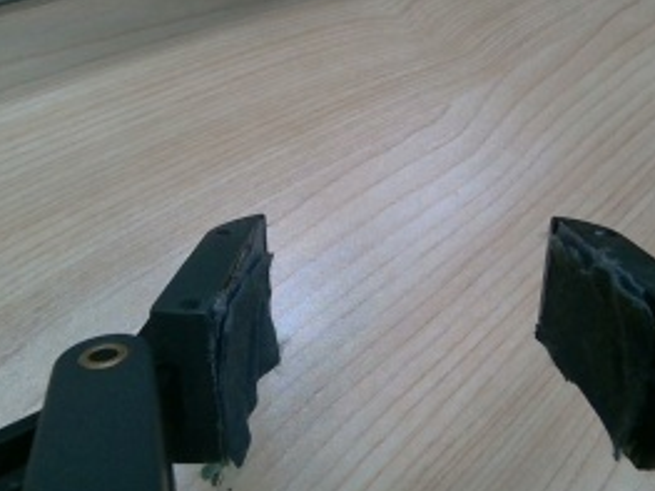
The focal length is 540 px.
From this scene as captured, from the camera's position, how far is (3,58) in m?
0.18

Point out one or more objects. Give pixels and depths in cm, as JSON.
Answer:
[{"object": "bare worktop", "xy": [474, 100], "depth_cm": 21.1}]

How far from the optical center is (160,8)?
7.93 inches

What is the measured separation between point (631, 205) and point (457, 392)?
0.359 ft

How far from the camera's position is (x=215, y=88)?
188mm

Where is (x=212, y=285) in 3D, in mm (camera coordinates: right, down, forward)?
(-16, 6, 78)

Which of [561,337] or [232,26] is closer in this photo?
[561,337]

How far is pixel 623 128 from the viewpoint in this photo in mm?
222

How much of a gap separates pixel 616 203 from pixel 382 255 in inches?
3.92

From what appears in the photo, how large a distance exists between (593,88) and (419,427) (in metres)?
0.17

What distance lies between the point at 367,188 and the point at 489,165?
5.0 cm

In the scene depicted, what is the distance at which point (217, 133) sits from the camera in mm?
179

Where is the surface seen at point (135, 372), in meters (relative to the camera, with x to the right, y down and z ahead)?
(-0.023, 0.015, 0.067)

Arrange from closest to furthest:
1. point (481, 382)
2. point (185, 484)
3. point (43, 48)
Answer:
point (185, 484)
point (481, 382)
point (43, 48)

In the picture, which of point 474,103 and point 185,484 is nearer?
point 185,484

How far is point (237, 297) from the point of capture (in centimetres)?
7.9

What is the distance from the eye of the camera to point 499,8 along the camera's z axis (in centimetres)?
24.5

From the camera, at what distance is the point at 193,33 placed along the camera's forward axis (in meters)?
0.20
